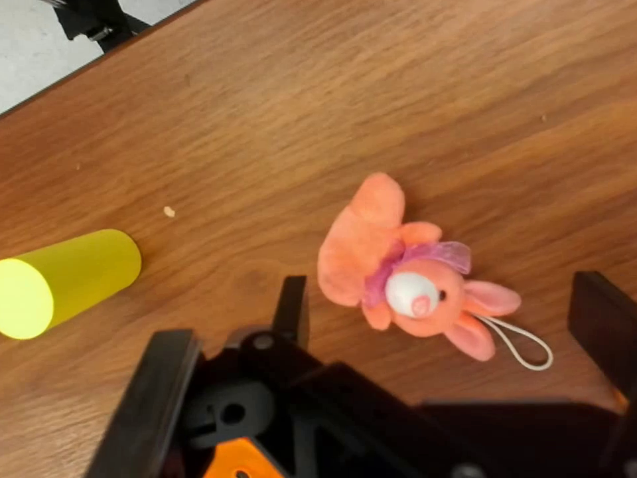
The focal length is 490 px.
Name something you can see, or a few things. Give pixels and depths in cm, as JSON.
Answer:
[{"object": "pink doll", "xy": [354, 258], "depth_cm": 19.2}]

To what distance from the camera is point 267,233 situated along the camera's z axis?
8.97 inches

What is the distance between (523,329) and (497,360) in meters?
0.019

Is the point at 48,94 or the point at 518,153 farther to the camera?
the point at 48,94

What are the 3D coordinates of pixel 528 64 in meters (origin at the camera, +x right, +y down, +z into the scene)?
(0.085, -0.070, 0.190)

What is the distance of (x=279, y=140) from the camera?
21.8 cm

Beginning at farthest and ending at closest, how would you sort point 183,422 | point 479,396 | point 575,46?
point 479,396, point 575,46, point 183,422

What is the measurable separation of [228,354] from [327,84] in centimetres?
13.3

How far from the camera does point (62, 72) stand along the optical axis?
1.062 m

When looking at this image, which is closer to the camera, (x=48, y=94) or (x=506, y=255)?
(x=506, y=255)

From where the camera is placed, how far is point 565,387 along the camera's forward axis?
211mm

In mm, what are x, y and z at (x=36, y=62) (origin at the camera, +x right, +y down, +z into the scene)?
(-583, -368, 1065)

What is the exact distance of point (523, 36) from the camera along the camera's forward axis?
189 mm

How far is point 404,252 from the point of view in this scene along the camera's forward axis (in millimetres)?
195

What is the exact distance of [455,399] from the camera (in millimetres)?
223

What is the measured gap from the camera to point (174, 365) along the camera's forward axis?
10.5 centimetres

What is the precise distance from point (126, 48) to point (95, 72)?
19mm

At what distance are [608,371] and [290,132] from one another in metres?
0.152
